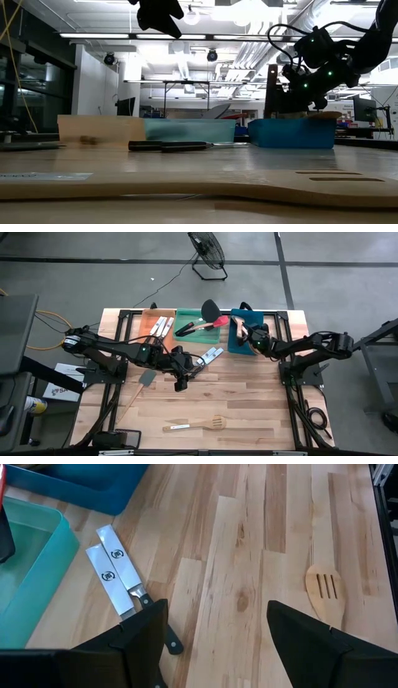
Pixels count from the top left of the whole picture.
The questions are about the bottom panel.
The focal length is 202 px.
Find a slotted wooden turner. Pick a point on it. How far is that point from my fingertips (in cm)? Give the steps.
Where the fingertips would meet: at (219, 612), depth: about 11.0 cm
Slotted wooden turner: at (324, 591), depth: about 32.7 cm
Ahead = object depth - fingertip depth = 32.7 - 11.0 = 21.7 cm
Right of the fingertips: about 19.2 cm
Down from the fingertips: about 0.4 cm
Total distance = sqrt(ahead^2 + right^2 + down^2) = sqrt(21.7^2 + 19.2^2 + 0.4^2) = 29.0 cm
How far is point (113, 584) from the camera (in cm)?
30.6
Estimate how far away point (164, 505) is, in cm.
37.2
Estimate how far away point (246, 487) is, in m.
0.399
